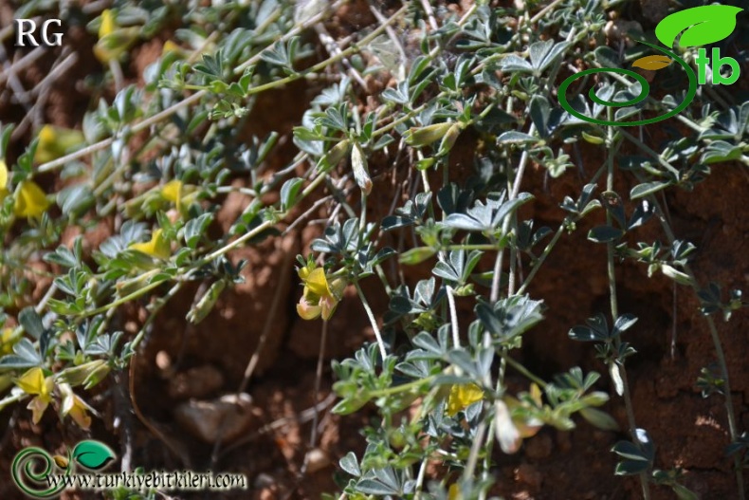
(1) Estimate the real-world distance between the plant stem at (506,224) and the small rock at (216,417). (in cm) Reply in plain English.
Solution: Around 13.8cm, point to point.
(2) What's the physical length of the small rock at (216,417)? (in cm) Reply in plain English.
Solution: 2.4cm, roughly.
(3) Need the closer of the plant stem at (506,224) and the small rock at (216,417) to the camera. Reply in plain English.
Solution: That would be the plant stem.
